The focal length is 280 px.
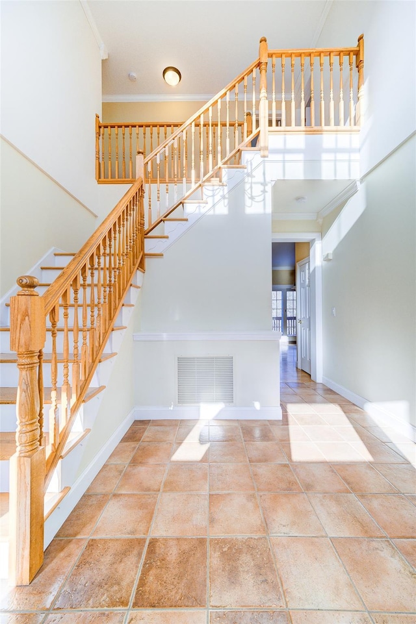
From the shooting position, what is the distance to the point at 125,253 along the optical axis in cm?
243

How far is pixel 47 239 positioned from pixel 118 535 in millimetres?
2655

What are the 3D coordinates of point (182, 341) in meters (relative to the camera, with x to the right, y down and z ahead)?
(-0.27, 0.30, 2.86)

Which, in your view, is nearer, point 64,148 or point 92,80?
point 64,148

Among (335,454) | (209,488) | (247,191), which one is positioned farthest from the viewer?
(247,191)

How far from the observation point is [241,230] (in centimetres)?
288

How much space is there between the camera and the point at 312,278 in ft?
14.3

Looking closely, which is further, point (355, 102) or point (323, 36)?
point (323, 36)

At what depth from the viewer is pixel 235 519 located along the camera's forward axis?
4.81ft

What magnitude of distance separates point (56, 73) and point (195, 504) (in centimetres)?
416

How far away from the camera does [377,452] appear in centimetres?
214

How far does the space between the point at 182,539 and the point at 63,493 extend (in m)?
0.65

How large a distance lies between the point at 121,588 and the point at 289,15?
5.91 meters

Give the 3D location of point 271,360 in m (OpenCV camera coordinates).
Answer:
(0.65, 0.49, 2.82)

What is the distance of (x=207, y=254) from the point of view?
2.90 m

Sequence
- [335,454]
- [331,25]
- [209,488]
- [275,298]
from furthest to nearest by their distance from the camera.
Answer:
[275,298] → [331,25] → [335,454] → [209,488]

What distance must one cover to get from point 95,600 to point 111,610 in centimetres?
8

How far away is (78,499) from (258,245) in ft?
8.35

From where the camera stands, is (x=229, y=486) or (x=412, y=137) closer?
(x=229, y=486)

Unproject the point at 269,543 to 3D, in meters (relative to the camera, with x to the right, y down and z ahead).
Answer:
(0.29, 1.10, 1.31)

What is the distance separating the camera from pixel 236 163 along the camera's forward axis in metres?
3.28

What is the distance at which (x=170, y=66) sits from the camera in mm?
4465

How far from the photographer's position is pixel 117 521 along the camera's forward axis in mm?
1460
